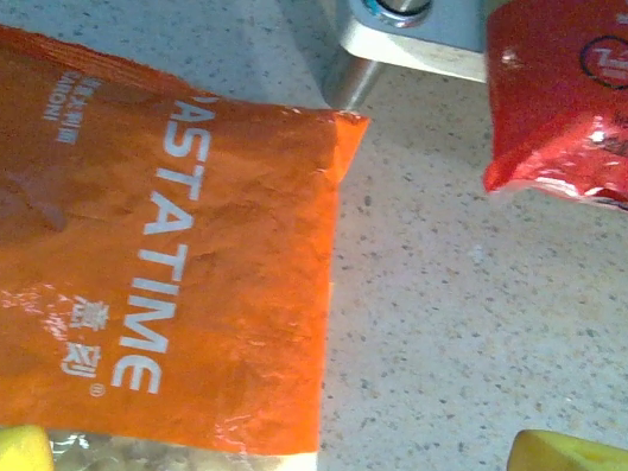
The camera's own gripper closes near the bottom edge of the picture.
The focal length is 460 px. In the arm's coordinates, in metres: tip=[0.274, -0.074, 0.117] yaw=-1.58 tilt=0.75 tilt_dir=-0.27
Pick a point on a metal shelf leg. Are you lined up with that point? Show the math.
Metal shelf leg: at (357, 71)
Going straight down, the gripper lands at: (230, 430)
Error right in the picture ≈ 0.055 m
Error up in the picture ≈ 0.158 m
Picture right, in the arm's axes = (cos(yaw), sin(yaw)) = (cos(-1.58), sin(-1.58)) = (-0.009, -1.000)
Picture up, in the arm's axes = (-sin(yaw), cos(yaw)) = (1.000, -0.009)
Move = error right · picture right + error up · picture up = 0.055 · (-0.009, -1.000) + 0.158 · (1.000, -0.009) = (0.158, -0.056) m
Goal = tip + move = (0.274, -0.074) + (0.158, -0.056) = (0.432, -0.130) m
Length of the move = √(0.158² + (-0.056)²) = 0.168 m
Lined up (within 0.02 m)? 0.168 ≥ 0.02, so no
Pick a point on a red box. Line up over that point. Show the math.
Red box: at (573, 107)
Going straight down, the gripper lands at: (230, 430)
Error right in the picture ≈ 0.103 m
Error up in the picture ≈ 0.104 m
Picture right, in the arm's axes = (cos(yaw), sin(yaw)) = (cos(-1.58), sin(-1.58)) = (-0.009, -1.000)
Picture up, in the arm's axes = (-sin(yaw), cos(yaw)) = (1.000, -0.009)
Move = error right · picture right + error up · picture up = 0.103 · (-0.009, -1.000) + 0.104 · (1.000, -0.009) = (0.103, -0.104) m
Goal = tip + move = (0.274, -0.074) + (0.103, -0.104) = (0.377, -0.178) m
Length of the move = √(0.103² + (-0.104)²) = 0.146 m
Lined up before moving (within 0.02 m)? 0.146 ≥ 0.02, so no
